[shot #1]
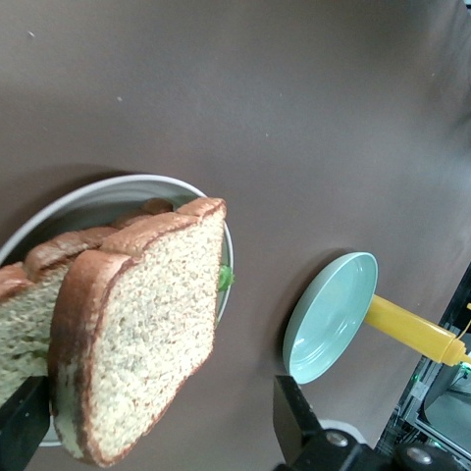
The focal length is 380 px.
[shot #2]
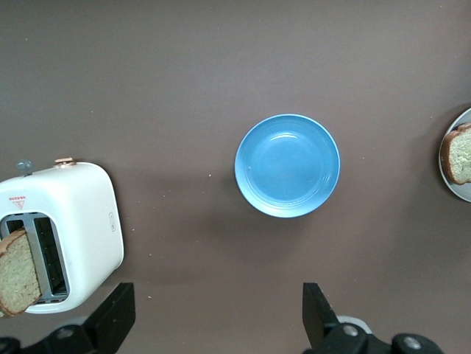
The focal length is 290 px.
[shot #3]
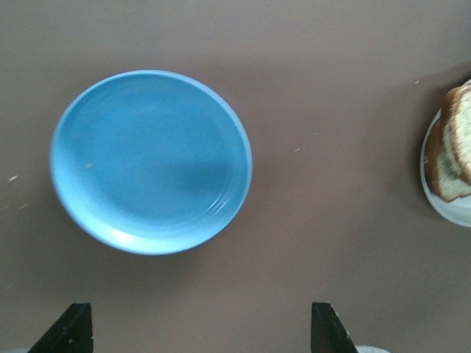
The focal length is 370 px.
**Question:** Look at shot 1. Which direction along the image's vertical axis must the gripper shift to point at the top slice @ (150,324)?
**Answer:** up

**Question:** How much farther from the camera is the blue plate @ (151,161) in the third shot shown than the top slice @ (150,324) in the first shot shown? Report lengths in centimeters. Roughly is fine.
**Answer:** 22

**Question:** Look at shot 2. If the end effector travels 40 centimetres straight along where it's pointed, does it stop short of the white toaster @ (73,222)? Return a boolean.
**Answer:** False

